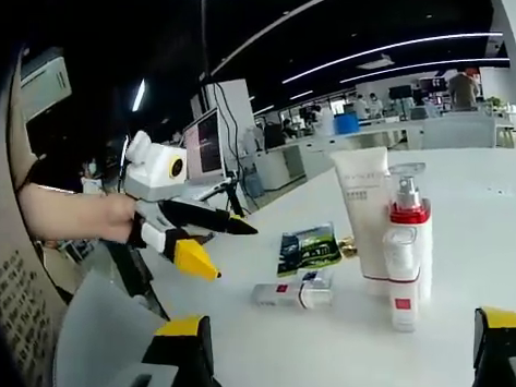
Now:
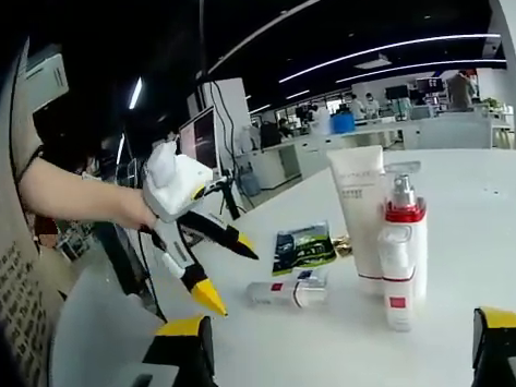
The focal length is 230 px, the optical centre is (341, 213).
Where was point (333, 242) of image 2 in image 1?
[338, 243]
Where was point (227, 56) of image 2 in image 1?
[230, 57]
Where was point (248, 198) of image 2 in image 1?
[252, 200]
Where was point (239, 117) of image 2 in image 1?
[243, 118]
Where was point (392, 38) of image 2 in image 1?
[394, 38]
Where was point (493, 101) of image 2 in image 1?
[497, 100]
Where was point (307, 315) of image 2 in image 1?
[312, 316]
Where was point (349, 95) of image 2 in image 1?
[353, 95]
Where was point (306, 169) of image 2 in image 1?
[310, 170]
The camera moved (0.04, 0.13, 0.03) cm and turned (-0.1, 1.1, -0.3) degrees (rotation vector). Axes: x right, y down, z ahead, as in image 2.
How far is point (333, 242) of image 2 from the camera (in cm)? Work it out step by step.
Same point in image 1: (338, 243)
Lens distortion: small
Without the rotation = (338, 243) rotated by (0.1, -1.1, 0.3) degrees = (333, 243)
Parallax in y = 243 − 242 = 1 px, too small to triangulate
Estimated depth ≈ 42.8 cm
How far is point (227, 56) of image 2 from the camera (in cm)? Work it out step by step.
Same point in image 1: (230, 57)
Lens distortion: too large to triangulate
Estimated depth ≈ 283.7 cm
